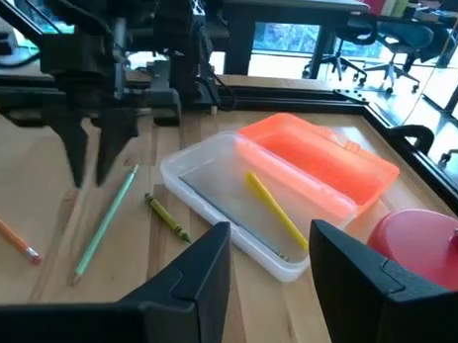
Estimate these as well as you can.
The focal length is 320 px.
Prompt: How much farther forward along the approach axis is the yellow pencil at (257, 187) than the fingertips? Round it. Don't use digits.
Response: twelve inches

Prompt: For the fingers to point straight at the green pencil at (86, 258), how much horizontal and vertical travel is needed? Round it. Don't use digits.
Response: left: six inches, then down: five inches

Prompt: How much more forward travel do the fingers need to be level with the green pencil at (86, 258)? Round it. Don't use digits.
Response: seven inches

